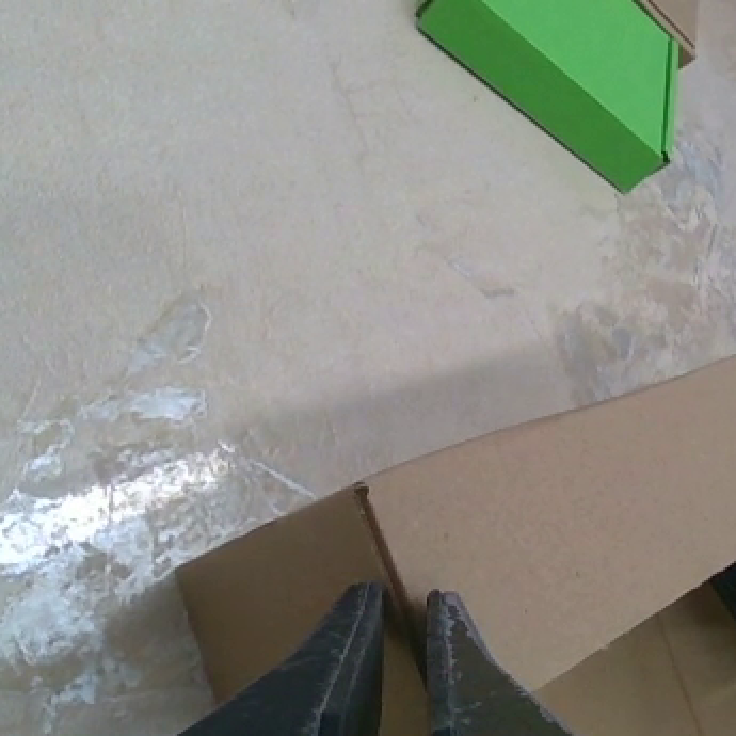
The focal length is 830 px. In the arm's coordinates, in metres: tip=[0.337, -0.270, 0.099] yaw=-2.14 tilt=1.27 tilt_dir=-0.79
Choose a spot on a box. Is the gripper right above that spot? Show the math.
Box: at (536, 22)
Spot straight below the gripper: (402, 605)
Gap right in the picture ≈ 0.097 m
Gap up in the picture ≈ 0.258 m
Picture right, in the arm's axes = (cos(yaw), sin(yaw)) = (cos(-2.14), sin(-2.14)) = (-0.539, -0.842)
Picture up, in the arm's axes = (-sin(yaw), cos(yaw)) = (0.842, -0.539)
Move = gap right * picture right + gap up * picture up = 0.097 * (-0.539, -0.842) + 0.258 * (0.842, -0.539) = (0.165, -0.221) m
Target = tip + move = (0.337, -0.270) + (0.165, -0.221) = (0.502, -0.491) m
Distance to move = sqrt(0.165^2 + (-0.221)^2) = 0.276 m
Lined up (within 0.02 m)? 0.276 >= 0.02, so no
